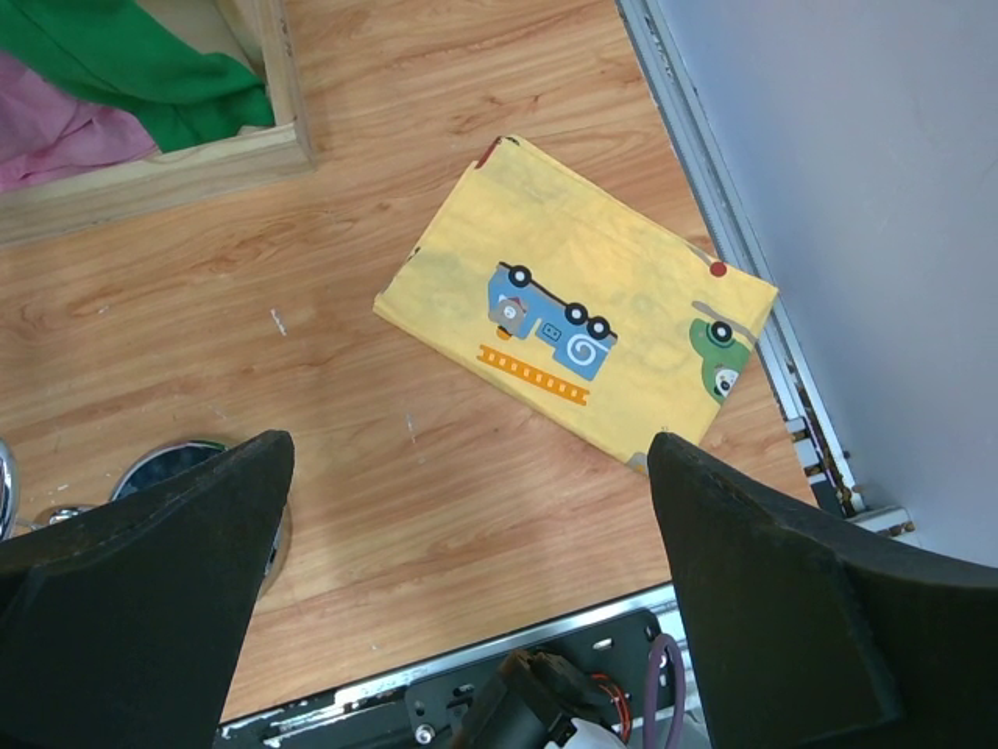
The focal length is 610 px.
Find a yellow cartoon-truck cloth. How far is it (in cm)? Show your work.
Position in the image: (594, 315)
Opposite edges: (435, 217), (728, 392)
Span in the image = sqrt((728 - 435)^2 + (392 - 217)^2) = 341 px
True span ≈ 28.3 cm
Distance = focal length * true span / span in the image = 610 * 28.3 / 341 = 50.6 cm
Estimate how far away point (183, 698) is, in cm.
9.9
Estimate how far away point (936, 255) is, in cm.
36.9
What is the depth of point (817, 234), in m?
0.477
